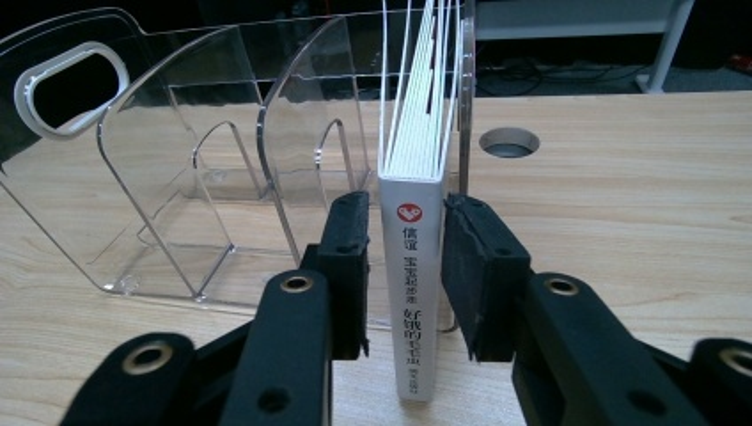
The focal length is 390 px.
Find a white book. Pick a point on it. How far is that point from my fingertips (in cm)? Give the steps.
Where the fingertips would meet: at (405, 235), depth ≈ 11.2 cm
White book: at (414, 148), depth ≈ 9.7 cm
Ahead = object depth − fingertip depth = 9.7 − 11.2 = -1.5 cm
Right of the fingertips ≈ 0.1 cm
Down from the fingertips ≈ -2.3 cm
Total distance = √(ahead² + right² + down²) = √((-1.5)² + 0.1² + (-2.3)²) = 2.7 cm
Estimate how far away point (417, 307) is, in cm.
12.5
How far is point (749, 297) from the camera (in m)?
0.201
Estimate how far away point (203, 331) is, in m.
0.229
